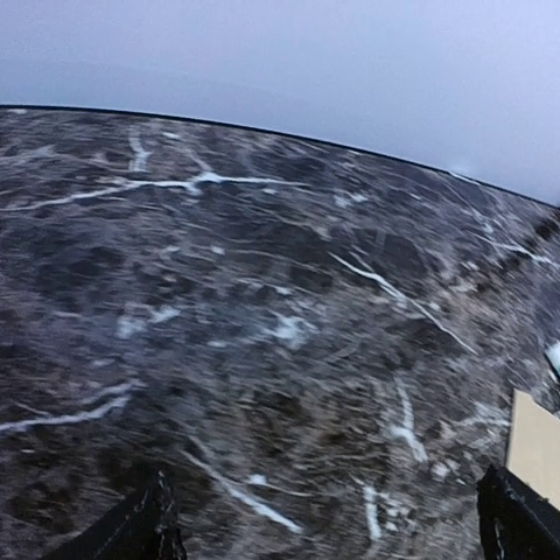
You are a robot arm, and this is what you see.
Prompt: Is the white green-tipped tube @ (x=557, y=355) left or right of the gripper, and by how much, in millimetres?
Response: Right by 275 millimetres.

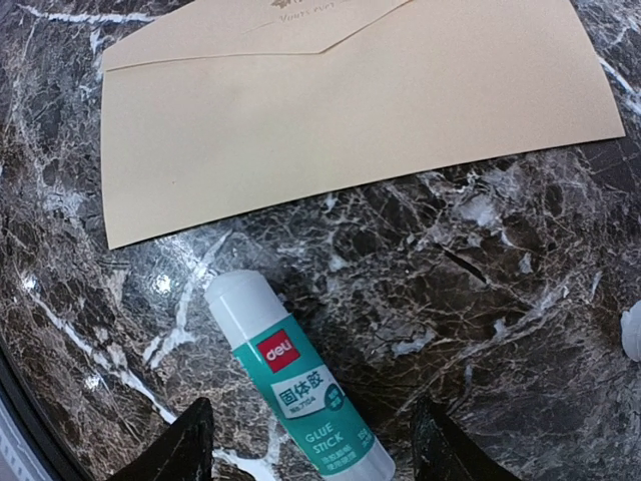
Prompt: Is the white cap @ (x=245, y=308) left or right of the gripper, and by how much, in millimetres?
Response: Left by 20 millimetres.

